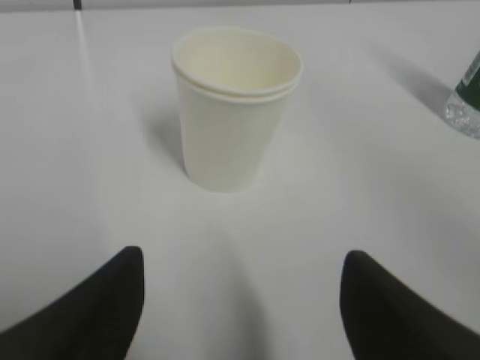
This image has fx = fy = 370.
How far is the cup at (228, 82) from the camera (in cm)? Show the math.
True size ~ 9.6 cm
Edge pixels: (187, 170), (252, 31)
Size in the image = sqrt((252 - 187)**2 + (170 - 31)**2) = 153 px
Depth = focal length * true size / size in the image = 370 * 9.6 / 153 = 23.2 cm
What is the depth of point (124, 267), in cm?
10.0
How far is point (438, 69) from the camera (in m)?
0.426
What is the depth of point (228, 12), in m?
0.454
